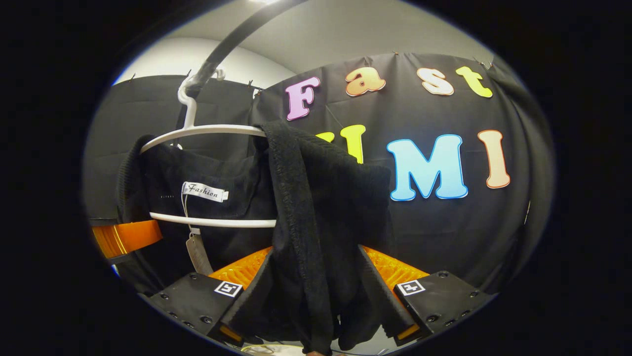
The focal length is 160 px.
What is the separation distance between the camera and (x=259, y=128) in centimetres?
12.0

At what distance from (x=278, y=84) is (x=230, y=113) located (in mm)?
399

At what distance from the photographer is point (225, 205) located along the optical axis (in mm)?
160

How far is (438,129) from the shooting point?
1.558 ft

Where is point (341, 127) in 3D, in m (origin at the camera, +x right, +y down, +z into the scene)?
(0.120, -0.305, 0.703)

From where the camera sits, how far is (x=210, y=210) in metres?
0.15

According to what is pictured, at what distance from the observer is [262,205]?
0.15 meters

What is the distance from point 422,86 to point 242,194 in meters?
0.84

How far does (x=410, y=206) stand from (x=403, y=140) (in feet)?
1.02

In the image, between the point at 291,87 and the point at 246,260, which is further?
the point at 291,87

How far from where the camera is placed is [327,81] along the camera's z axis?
28.14 inches

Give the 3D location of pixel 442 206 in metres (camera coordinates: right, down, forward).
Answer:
(0.513, 0.099, 0.493)

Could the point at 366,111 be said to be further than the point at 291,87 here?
No

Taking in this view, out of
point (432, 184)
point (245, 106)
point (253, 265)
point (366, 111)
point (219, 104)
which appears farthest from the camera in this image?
point (245, 106)

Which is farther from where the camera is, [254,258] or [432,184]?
[432,184]

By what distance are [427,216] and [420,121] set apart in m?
0.45

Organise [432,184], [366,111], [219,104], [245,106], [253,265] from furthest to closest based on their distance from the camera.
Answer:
1. [245,106]
2. [219,104]
3. [366,111]
4. [432,184]
5. [253,265]

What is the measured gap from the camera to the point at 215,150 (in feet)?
2.65

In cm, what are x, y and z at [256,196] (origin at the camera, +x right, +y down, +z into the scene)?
(-6.2, 1.4, 16.0)

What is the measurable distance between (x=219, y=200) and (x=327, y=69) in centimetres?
98.2

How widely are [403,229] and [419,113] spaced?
0.57 meters

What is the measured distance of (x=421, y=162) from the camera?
53.2cm

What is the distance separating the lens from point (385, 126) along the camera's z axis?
598 mm
